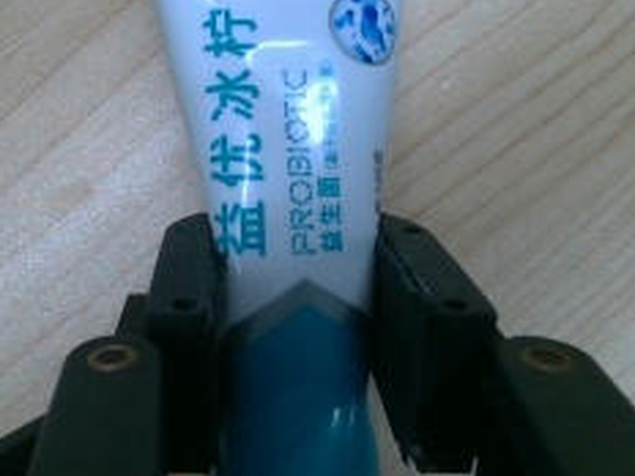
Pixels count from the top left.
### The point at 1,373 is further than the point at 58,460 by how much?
58 mm.

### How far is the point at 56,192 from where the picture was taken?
107 mm.

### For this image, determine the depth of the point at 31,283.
108 mm.

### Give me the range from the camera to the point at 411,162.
114 mm.

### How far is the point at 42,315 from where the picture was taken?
108 mm.

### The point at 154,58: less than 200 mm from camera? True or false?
True.

